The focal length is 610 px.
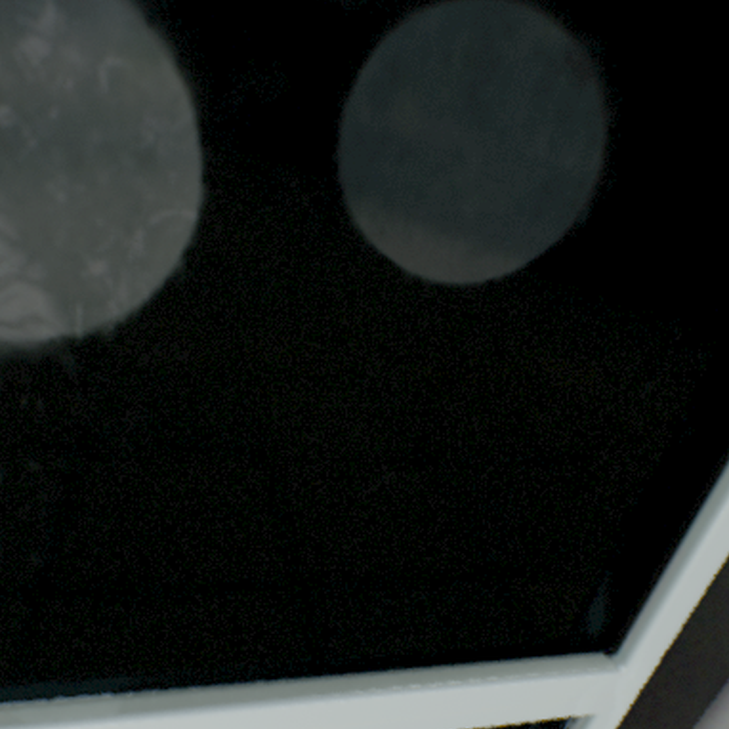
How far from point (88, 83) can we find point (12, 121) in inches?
1.6

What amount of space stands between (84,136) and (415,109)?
167 mm

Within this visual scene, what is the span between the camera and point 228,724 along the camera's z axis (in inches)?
19.0

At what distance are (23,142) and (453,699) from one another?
0.55 metres

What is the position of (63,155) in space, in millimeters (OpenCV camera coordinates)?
(-146, -99, 306)

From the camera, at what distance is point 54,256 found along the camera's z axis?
0.32 meters

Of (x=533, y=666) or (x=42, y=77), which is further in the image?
(x=533, y=666)

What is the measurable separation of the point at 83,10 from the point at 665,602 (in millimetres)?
627

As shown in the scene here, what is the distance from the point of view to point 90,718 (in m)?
0.45

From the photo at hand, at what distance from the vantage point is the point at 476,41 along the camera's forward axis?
0.33 meters

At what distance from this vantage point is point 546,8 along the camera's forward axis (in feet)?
1.11

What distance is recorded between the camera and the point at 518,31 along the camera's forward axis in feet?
1.11

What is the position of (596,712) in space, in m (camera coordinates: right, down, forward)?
(0.25, 0.38, 0.63)

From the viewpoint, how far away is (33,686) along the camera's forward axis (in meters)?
0.45

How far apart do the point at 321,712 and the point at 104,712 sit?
0.59ft

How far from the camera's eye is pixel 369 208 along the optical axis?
356 millimetres

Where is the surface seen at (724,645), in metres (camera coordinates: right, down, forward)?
(0.33, 0.26, 0.54)

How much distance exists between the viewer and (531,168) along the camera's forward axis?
372mm

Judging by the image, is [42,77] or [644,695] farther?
[644,695]

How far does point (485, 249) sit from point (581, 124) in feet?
0.27
